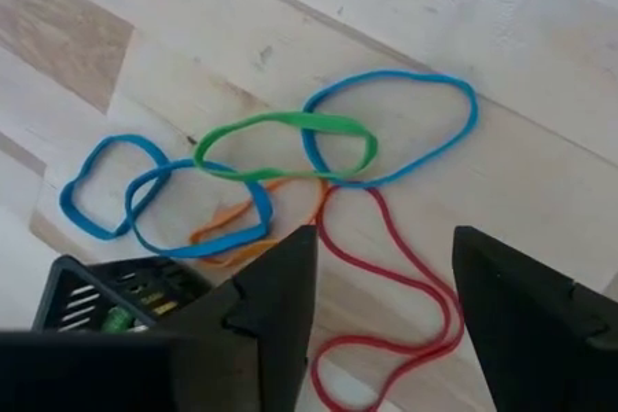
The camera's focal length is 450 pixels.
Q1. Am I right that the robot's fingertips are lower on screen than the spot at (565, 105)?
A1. Yes.

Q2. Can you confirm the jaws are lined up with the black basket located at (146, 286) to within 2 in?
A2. No.

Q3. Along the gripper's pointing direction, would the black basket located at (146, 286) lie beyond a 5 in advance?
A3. No.

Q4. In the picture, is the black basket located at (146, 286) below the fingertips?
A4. Yes.

